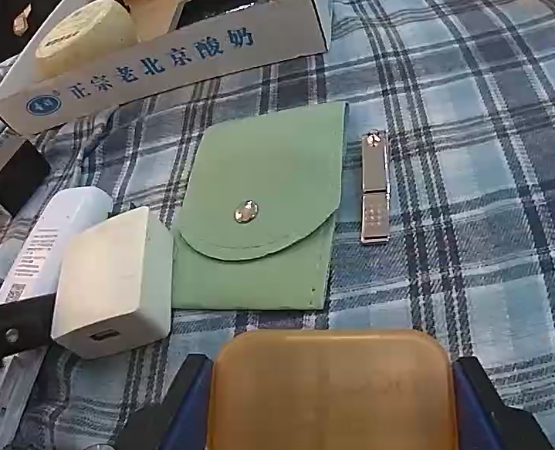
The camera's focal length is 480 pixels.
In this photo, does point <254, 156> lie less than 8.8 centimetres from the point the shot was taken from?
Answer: no
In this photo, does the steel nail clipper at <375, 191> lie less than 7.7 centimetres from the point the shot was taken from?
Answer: no
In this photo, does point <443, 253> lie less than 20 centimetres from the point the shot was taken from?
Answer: yes
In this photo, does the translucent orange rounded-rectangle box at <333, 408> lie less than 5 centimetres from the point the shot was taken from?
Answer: no
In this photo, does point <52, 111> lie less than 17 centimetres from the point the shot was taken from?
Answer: no
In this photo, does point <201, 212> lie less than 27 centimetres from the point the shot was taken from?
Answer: yes
